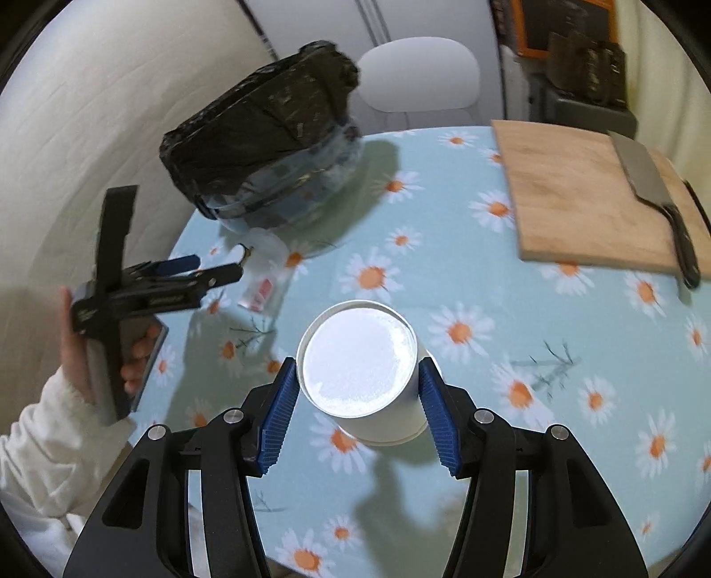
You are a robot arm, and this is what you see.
- What's the depth to the upturned paper cup located at <361, 365>?
- 0.111 m.
- What distance separates the bin located at <267, 146> from the camera?
- 0.214 m.
- What's the extra depth of the spot at pixel <362, 233> beyond the spot at pixel <440, 353>?
- 0.089 m.
- How much distance separates the camera from the spot at pixel <457, 433>?
- 0.066 m.
